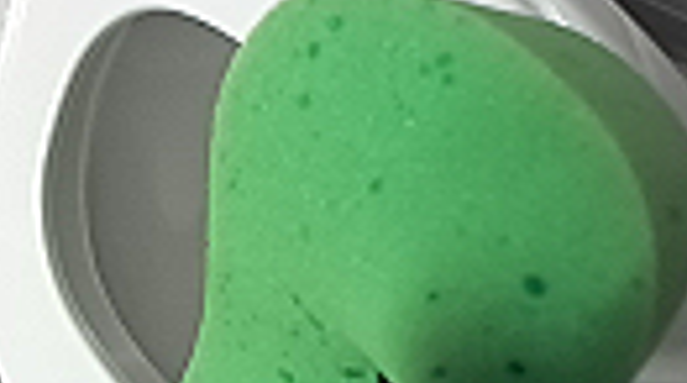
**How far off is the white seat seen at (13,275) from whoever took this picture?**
0.306 m

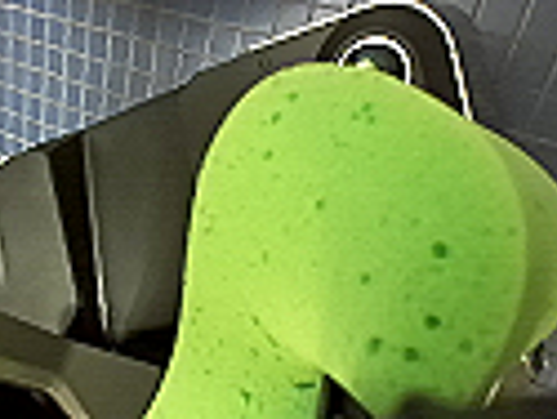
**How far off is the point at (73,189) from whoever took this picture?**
0.463 m

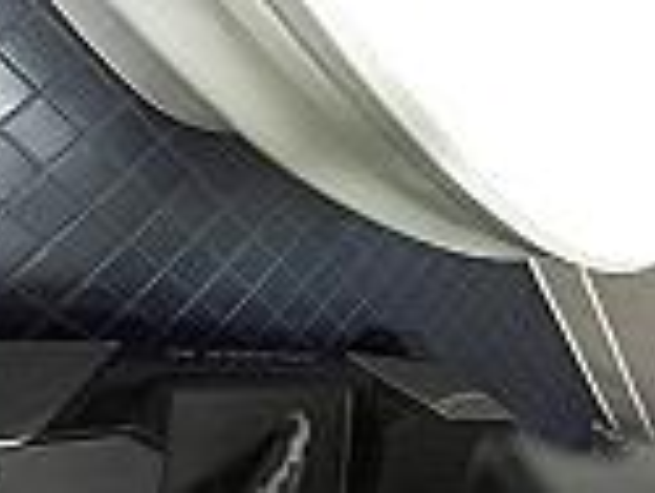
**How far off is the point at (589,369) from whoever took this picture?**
1.172 m

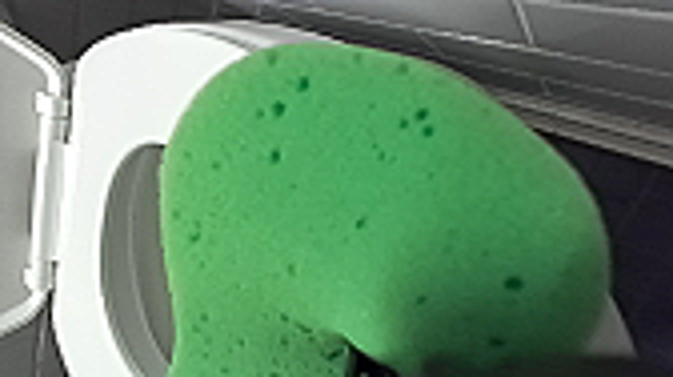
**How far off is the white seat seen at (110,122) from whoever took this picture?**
0.297 m

